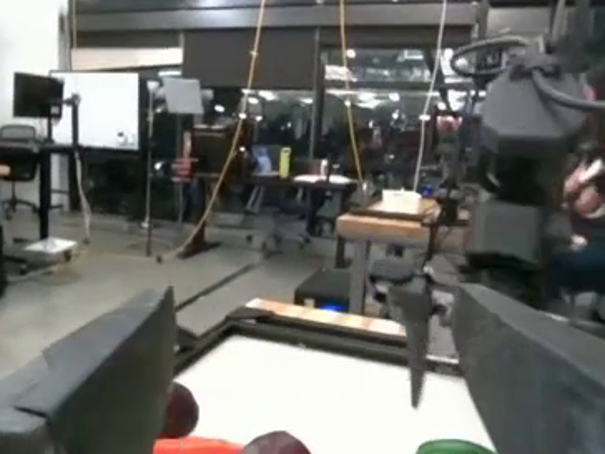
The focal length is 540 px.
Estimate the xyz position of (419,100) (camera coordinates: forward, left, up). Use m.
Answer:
(4.690, -0.999, 1.088)

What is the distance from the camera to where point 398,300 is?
0.388 metres

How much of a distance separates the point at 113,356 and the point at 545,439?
0.204 ft

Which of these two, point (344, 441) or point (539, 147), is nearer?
point (539, 147)

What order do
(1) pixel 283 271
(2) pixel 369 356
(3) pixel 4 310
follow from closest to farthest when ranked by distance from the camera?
1. (2) pixel 369 356
2. (3) pixel 4 310
3. (1) pixel 283 271

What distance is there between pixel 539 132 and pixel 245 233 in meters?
5.116

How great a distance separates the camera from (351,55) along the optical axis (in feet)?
15.626

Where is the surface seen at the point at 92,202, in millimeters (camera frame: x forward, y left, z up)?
(5497, 2209, 261)

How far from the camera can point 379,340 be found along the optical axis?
0.810 meters

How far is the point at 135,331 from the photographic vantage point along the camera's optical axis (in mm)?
81

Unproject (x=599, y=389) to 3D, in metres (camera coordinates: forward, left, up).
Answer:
(0.068, -0.036, -0.020)

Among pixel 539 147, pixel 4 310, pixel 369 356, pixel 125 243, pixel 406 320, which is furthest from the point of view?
pixel 125 243

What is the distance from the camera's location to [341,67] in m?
4.799

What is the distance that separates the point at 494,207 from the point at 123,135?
17.108 ft

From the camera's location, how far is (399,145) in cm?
471.3

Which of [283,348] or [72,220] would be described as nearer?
[283,348]

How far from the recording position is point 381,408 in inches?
24.85

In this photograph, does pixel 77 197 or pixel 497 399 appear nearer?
pixel 497 399

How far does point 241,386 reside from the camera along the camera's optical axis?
2.153ft

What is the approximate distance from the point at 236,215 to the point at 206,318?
2.197m

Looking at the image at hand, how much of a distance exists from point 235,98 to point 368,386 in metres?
4.612

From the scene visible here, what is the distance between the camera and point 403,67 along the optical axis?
470.2 cm

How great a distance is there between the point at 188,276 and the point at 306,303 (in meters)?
2.010
